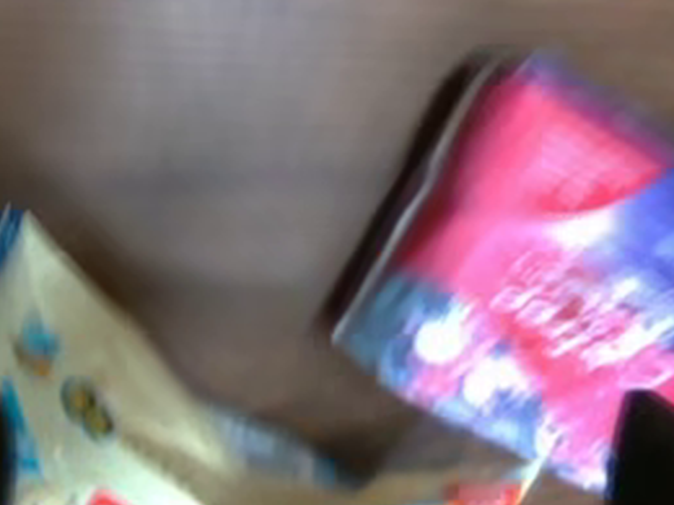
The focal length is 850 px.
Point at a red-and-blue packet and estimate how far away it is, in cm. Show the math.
Position in the image: (556, 283)
Edges: (478, 434), (641, 119)
Size in the image = √((641 - 478)² + (434 - 119)²) = 355 px
Physical size ≈ 12.4 cm
Depth = focal length · physical size / size in the image = 850 · 12.4 / 355 = 29.7 cm
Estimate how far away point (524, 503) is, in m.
0.362
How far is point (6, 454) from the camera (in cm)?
9.8
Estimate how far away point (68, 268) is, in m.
0.278
